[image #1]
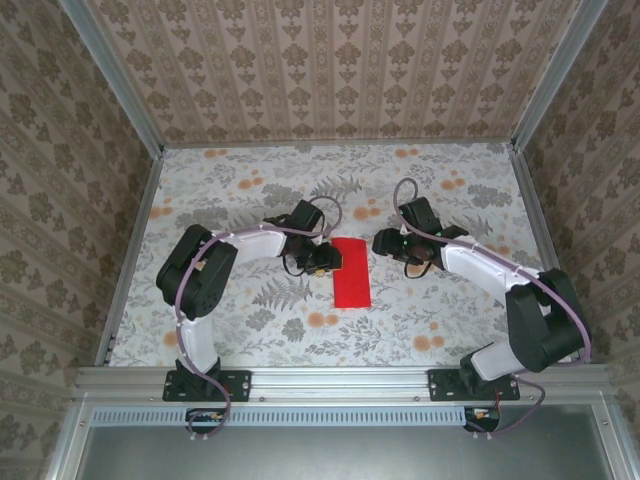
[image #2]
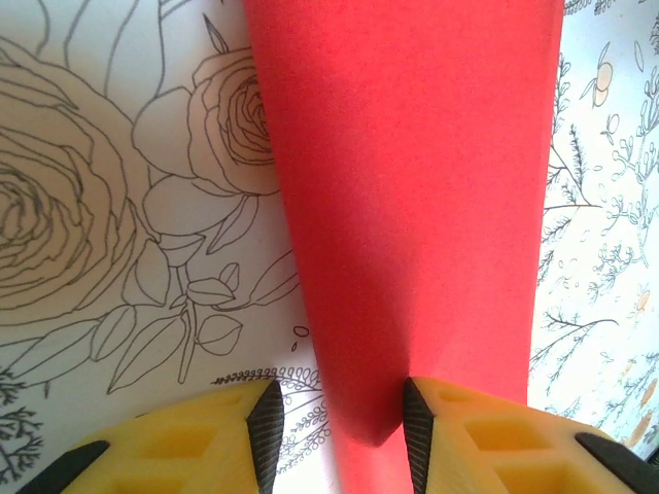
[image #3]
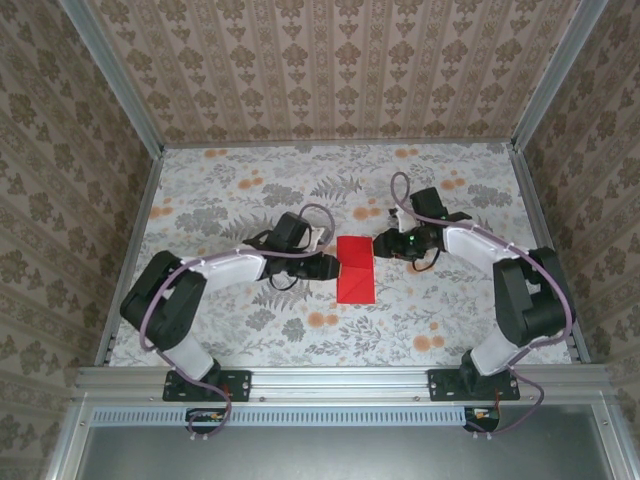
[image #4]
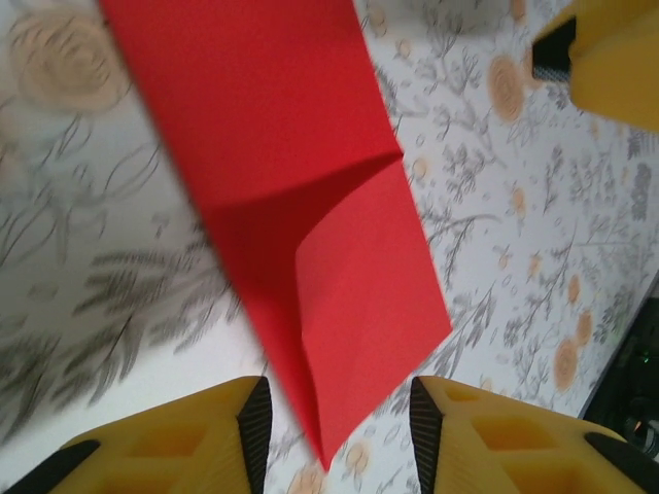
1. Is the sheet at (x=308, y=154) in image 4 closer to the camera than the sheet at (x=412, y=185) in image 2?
no
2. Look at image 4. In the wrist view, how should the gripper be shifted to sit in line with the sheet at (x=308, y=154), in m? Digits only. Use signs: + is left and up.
(0.011, 0.037)
